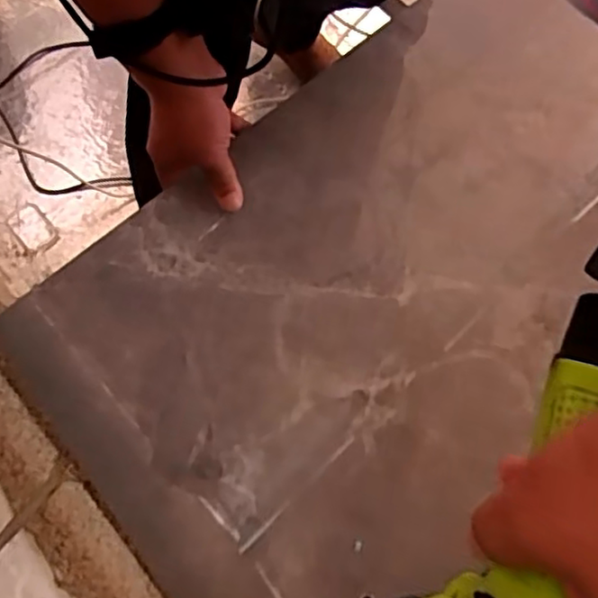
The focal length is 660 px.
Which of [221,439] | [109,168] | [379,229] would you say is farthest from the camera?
[109,168]

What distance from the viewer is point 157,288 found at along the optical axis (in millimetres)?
520

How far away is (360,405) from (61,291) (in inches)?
9.67

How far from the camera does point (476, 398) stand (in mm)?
541

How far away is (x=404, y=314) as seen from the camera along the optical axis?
0.543 m

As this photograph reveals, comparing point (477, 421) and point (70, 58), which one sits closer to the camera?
point (477, 421)

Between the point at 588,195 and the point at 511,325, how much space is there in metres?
0.134

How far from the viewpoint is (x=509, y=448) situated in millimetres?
534

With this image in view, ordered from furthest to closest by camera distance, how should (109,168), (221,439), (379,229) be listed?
(109,168), (379,229), (221,439)

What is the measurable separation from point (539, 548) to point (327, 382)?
253mm

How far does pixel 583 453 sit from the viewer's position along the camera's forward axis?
0.893 ft

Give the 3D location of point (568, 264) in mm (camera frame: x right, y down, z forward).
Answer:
(209, -35, 565)

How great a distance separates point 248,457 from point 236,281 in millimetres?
129

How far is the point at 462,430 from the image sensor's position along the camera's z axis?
1.752 ft

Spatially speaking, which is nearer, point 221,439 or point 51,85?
point 221,439

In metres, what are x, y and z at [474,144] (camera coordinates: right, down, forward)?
(0.149, -0.138, 0.584)

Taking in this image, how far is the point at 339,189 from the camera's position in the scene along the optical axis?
21.92 inches

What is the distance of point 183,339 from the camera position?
51.5 centimetres

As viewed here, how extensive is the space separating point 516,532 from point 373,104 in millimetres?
391

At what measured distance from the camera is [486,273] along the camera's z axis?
0.558 m

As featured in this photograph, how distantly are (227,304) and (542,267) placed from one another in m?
0.252

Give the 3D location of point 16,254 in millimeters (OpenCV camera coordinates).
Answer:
(-505, -80, 1123)

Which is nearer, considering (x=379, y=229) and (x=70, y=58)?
(x=379, y=229)
